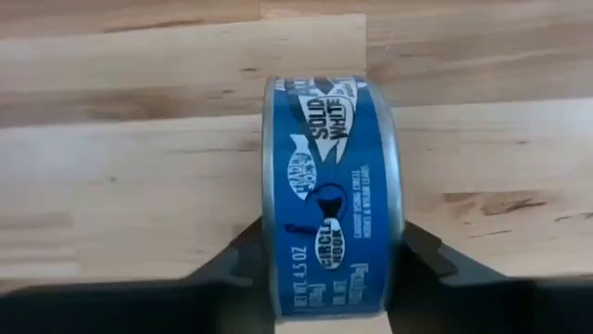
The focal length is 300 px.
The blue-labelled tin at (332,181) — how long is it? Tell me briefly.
That's around 2.7 inches.
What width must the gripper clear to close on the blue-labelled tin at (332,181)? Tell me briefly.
I'd estimate 1.4 inches.
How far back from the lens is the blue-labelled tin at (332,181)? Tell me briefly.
I'd estimate 2.9 inches.
